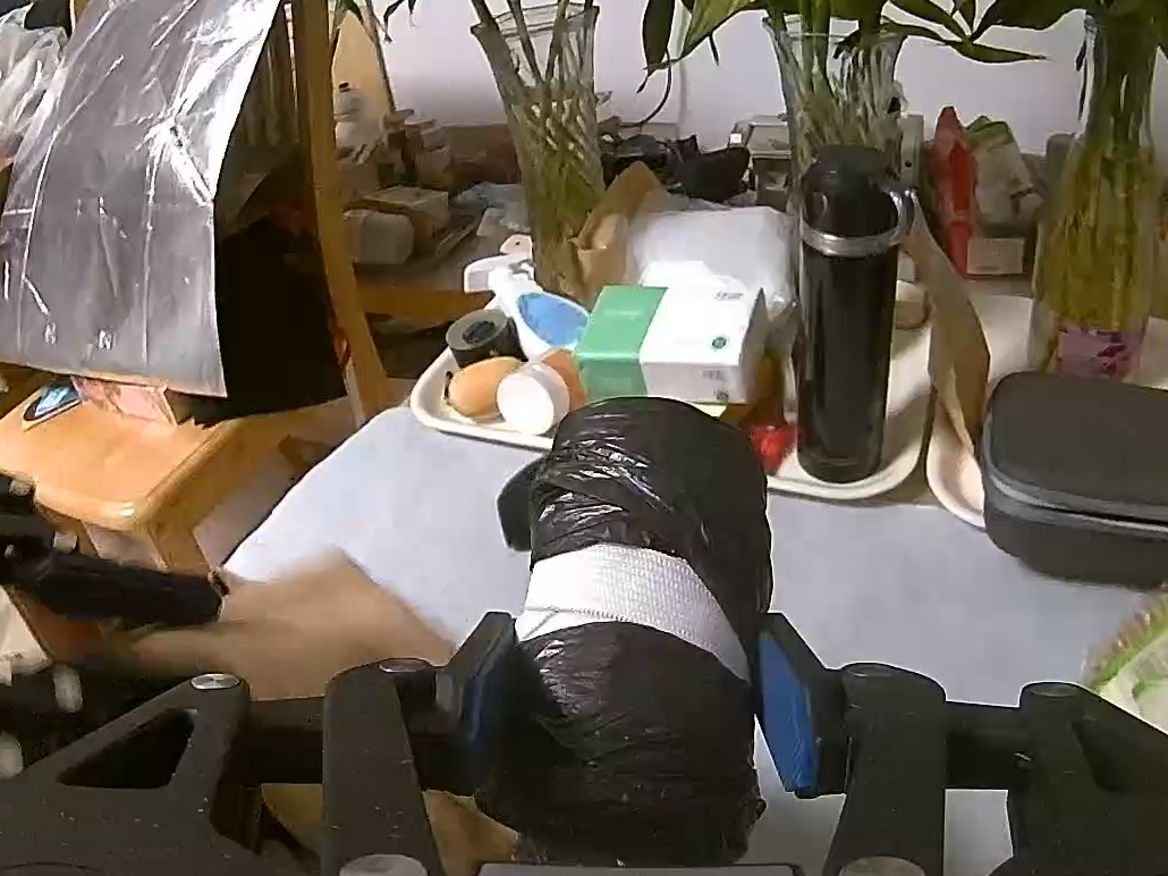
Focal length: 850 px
1. How far from the camera would you say the grey case at (1110, 483) is? I need it in mm. A rough figure will do. Just the number.
462
2. How wide is the tall black flask at (852, 202), for grasping purposes? I need it in mm. A rough figure will do. Just the number.
60
3. From this vantage point, how far off is the tall black flask at (852, 202)? I need it in mm. A rough figure will do. Just the number.
476
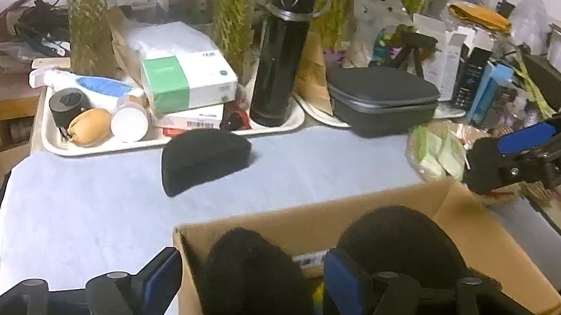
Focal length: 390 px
4. How far from the camera would you say the brown cardboard box at (304, 230) is? I need it in mm. A rough figure will do. Just the number.
280
5. How wide is the black sponge at (200, 156), for grasping purposes? I need it in mm. A rough figure will do. Just the number.
72
6. From this vantage point, how far off is the black sponge at (200, 156)? I need it in mm. A rough figure will do. Just the number.
495
